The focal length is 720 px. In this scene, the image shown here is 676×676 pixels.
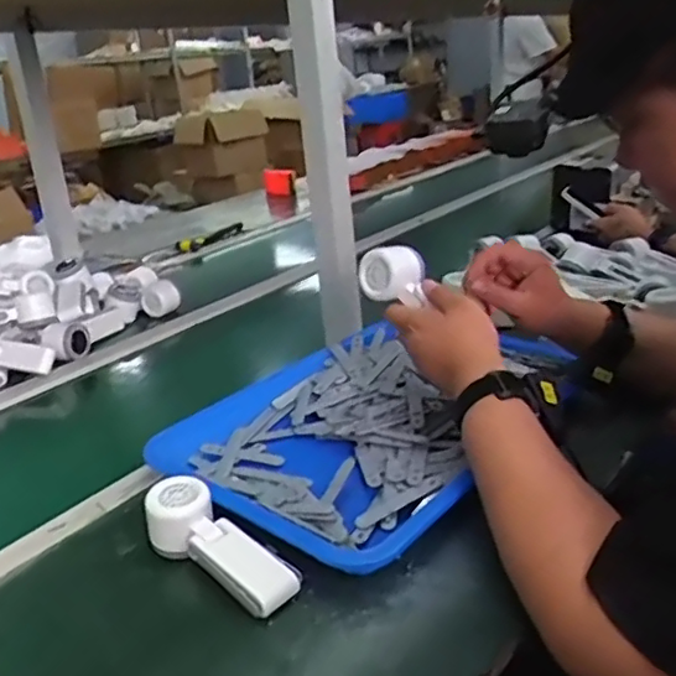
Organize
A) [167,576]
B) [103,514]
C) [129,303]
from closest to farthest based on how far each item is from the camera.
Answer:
[167,576], [103,514], [129,303]

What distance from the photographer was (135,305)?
4.194 ft

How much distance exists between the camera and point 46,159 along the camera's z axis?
137.8 cm

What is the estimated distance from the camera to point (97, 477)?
1.665 m

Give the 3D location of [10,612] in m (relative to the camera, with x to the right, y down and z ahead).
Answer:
(-0.278, 0.233, 0.609)

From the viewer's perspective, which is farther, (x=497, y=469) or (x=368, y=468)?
(x=368, y=468)

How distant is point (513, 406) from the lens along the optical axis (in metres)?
0.634

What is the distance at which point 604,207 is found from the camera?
4.881ft

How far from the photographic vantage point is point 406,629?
0.553m

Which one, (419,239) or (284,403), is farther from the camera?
(419,239)

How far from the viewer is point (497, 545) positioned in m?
0.595

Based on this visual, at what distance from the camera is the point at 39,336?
1.105 m

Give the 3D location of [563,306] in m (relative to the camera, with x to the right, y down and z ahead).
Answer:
(0.258, -0.036, 0.817)

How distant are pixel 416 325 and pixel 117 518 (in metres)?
0.361

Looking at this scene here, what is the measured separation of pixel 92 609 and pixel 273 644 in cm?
17.0

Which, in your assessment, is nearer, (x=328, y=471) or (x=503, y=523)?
(x=503, y=523)

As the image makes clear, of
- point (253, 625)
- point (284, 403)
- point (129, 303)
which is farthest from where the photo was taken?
point (129, 303)

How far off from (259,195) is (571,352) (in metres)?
1.877

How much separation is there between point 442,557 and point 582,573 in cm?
13.5

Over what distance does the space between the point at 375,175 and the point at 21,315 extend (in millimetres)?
1924

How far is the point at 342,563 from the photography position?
59.1cm

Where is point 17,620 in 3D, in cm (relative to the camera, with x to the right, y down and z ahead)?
(-26.8, 23.7, 59.9)

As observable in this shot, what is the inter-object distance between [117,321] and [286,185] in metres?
1.142
